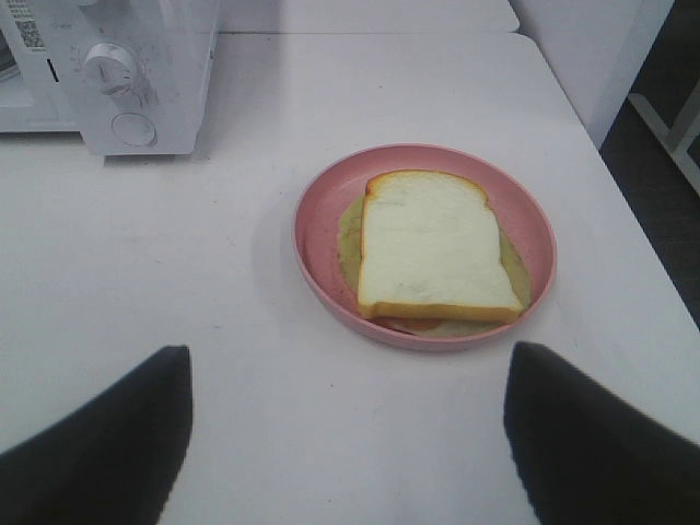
1. Figure out whether the layered yellow-crusted sandwich at (439, 247) lies left or right of the hand.
a) left
b) right
b
2. How far is the shallow round pink plate at (316, 256) laterally from where the fingertips are?
a) left: 0.8 inches
b) right: 0.8 inches
a
3. how far forward along the approach axis is the shallow round pink plate at (316, 256) relative to the finger tips
a) 12.2 inches
b) 76.1 inches
c) 41.3 inches
d) 22.5 inches
a
